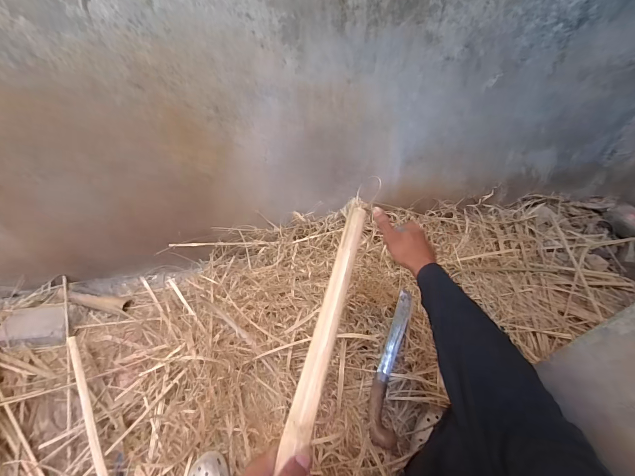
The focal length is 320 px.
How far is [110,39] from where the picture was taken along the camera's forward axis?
560mm

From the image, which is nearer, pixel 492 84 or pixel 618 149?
pixel 492 84

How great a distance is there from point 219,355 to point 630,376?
78.0 centimetres

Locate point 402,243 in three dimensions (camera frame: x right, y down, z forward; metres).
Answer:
(0.140, 0.009, 0.517)

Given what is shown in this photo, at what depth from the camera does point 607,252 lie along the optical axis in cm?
95.1

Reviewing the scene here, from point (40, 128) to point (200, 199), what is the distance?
361 mm

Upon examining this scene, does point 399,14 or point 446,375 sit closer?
point 446,375

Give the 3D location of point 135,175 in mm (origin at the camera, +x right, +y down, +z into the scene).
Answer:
(-457, -157, 791)

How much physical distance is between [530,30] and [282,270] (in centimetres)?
81.4

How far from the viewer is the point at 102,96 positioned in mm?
629

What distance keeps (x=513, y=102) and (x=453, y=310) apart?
0.638m

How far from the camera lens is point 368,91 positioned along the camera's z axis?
27.53 inches

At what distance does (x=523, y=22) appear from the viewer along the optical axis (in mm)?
635

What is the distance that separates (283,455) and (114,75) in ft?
2.290

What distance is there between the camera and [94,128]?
2.210 ft

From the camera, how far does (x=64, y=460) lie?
76.4cm

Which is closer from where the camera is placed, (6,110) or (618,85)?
(6,110)

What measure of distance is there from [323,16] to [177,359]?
0.860 m

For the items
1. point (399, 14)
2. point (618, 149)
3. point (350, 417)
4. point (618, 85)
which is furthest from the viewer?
point (618, 149)

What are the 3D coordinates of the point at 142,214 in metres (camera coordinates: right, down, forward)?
(-0.495, -0.066, 0.894)

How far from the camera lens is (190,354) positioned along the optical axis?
32.24 inches

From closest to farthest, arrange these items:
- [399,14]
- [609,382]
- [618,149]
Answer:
[609,382] < [399,14] < [618,149]

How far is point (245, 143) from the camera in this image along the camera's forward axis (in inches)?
29.81
